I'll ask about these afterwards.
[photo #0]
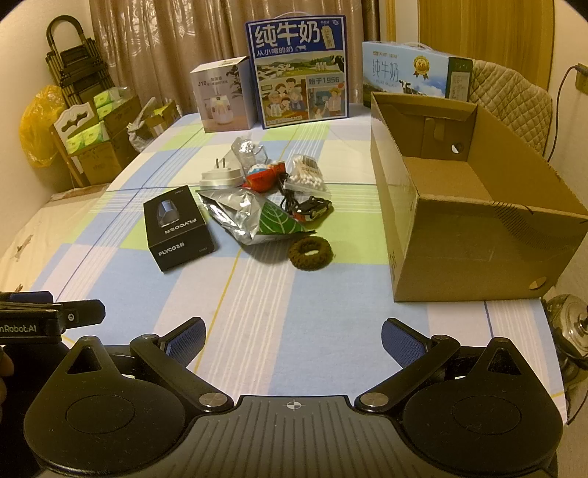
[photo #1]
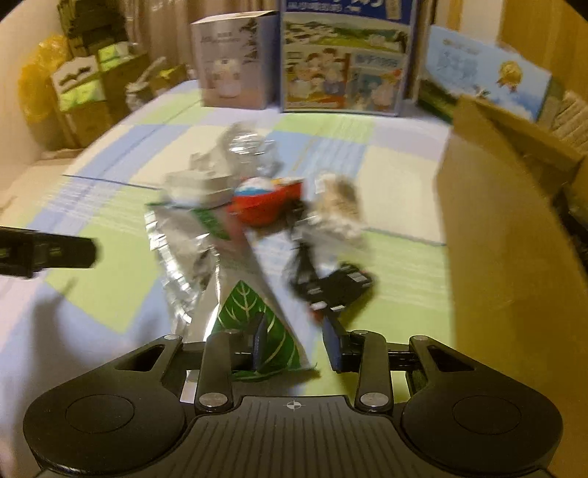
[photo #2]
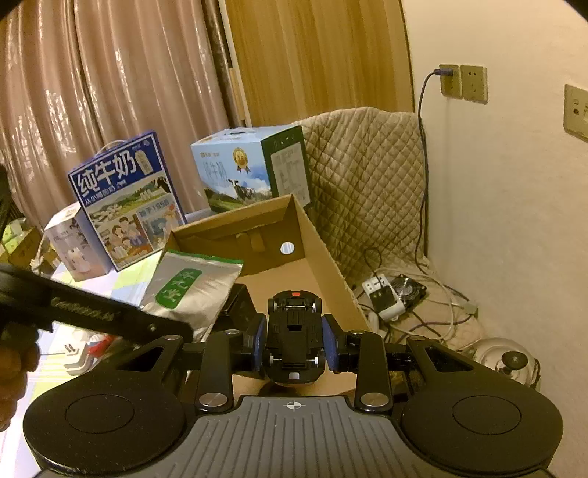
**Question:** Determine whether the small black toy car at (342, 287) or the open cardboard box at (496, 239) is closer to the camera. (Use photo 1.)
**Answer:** the open cardboard box

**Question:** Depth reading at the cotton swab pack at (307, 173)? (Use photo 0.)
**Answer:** 0.420 m

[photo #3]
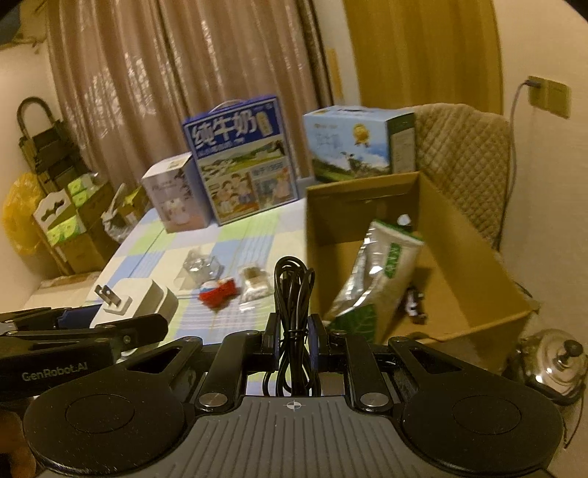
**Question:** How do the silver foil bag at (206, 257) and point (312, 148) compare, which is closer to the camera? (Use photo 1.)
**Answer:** the silver foil bag at (206, 257)

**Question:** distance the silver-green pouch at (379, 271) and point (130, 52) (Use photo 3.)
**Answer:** 1.905 m

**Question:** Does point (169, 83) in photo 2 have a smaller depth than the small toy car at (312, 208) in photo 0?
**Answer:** nope

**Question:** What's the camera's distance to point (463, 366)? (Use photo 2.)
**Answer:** 0.066 m

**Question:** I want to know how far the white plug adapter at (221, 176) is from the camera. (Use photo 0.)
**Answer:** 0.425 m

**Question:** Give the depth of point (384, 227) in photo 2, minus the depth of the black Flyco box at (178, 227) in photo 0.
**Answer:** 0.511 m

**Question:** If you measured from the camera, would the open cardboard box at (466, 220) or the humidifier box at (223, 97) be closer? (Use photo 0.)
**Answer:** the open cardboard box

